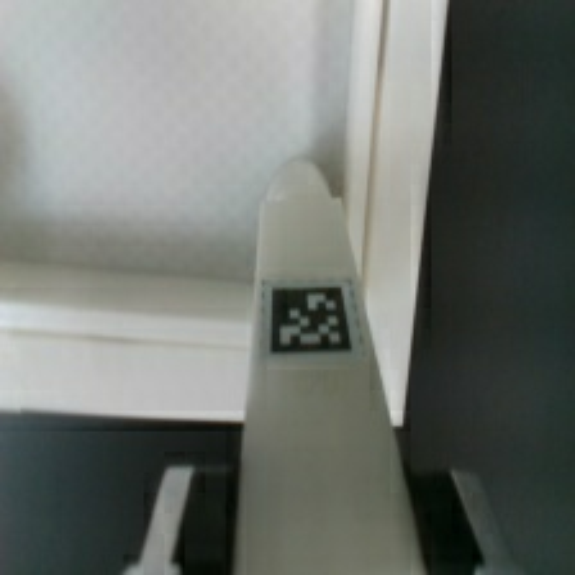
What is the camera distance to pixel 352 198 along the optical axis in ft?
0.543

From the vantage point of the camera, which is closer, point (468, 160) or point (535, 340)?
point (468, 160)

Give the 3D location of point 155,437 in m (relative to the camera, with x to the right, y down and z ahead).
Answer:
(-0.074, 0.048, 0.222)

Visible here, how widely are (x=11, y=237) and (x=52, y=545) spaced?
108mm

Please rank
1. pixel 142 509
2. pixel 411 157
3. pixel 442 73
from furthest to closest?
pixel 142 509 > pixel 442 73 > pixel 411 157

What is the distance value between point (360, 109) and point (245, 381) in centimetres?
8.3

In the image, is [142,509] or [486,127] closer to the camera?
[486,127]

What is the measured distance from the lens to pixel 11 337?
178 mm

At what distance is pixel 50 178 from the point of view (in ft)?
0.616

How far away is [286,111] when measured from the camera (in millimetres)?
182

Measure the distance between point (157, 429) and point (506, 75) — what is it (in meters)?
0.198

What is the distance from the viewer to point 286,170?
7.23 inches

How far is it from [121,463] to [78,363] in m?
0.059

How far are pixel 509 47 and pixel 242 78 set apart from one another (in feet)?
0.386

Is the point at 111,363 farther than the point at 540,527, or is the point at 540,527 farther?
the point at 540,527

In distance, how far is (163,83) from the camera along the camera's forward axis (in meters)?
0.179

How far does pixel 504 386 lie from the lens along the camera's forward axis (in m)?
0.216

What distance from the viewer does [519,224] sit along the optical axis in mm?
197

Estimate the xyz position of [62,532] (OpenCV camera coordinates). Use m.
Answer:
(-0.132, 0.081, 0.235)

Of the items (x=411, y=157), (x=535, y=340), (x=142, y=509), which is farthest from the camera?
(x=142, y=509)

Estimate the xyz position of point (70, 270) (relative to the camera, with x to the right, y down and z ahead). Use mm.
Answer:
(-107, -3, 197)

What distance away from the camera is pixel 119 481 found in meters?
0.228

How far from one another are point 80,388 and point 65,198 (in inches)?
2.00
